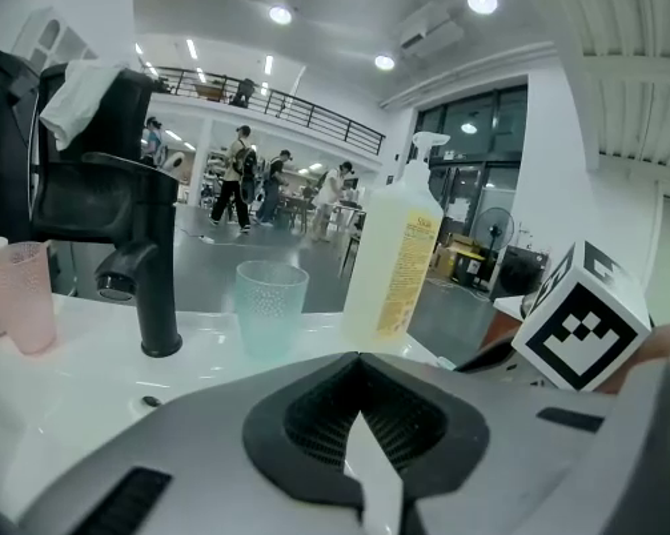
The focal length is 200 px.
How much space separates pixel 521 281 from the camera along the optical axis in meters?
2.091

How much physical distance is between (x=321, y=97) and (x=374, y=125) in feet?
6.288

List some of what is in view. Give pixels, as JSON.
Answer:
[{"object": "matte black tap", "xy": [133, 248]}]

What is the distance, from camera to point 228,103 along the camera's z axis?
4.057 metres

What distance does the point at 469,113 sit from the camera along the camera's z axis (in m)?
3.465

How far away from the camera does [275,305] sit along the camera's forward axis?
0.194 meters

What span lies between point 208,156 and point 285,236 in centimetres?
341.4

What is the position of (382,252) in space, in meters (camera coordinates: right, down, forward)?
(0.058, -0.018, 0.238)

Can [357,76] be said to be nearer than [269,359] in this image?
No

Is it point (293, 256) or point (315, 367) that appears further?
point (293, 256)

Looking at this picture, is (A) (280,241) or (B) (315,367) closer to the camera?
(B) (315,367)

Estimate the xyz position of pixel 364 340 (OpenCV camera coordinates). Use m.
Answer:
(0.039, 0.099, 0.264)

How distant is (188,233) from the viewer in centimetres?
232.3

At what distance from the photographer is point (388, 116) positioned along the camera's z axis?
18.123ft

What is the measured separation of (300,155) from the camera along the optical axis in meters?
5.264

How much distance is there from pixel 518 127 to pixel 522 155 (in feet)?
3.195

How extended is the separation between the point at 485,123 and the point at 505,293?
3890mm

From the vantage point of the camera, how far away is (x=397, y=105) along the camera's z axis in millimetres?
5016
